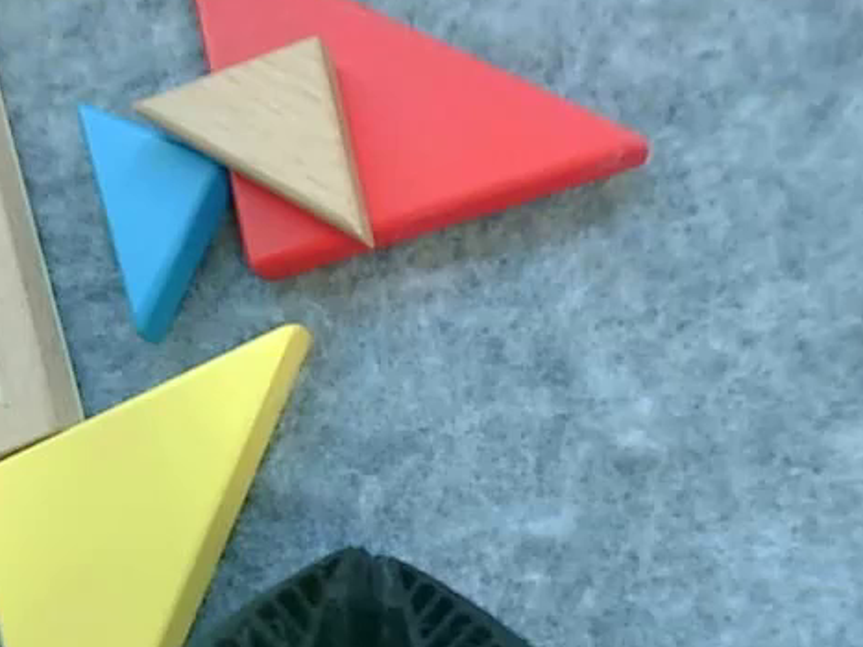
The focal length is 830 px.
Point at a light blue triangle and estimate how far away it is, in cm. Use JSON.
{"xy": [154, 202], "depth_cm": 14.9}
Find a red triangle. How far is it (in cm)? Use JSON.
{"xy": [442, 132], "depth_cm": 14.0}
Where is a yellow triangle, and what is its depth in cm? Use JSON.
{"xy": [117, 527], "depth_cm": 14.2}
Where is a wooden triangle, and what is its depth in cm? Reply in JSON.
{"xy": [274, 132], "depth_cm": 14.1}
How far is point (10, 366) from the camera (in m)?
0.151
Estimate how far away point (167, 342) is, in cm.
15.5
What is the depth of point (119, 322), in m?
0.158
